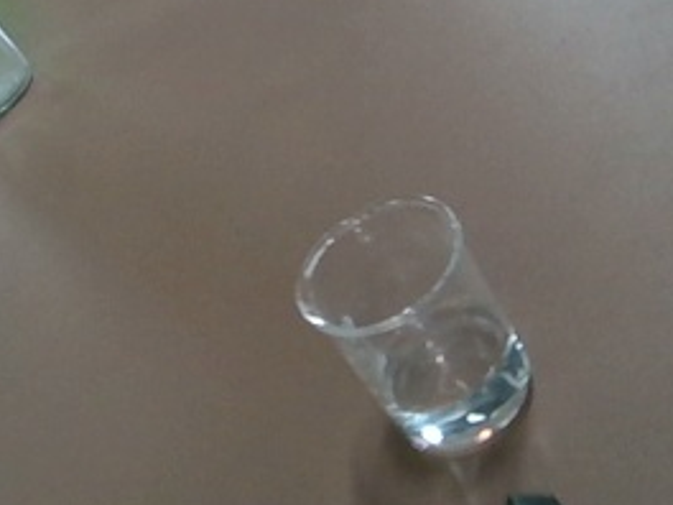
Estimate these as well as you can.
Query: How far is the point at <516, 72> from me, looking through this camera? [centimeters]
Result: 39.7 cm
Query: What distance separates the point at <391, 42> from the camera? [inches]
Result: 18.0 in
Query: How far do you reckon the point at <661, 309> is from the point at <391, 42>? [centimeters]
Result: 21.5 cm
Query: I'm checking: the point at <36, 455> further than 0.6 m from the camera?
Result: no
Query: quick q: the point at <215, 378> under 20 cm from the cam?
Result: no
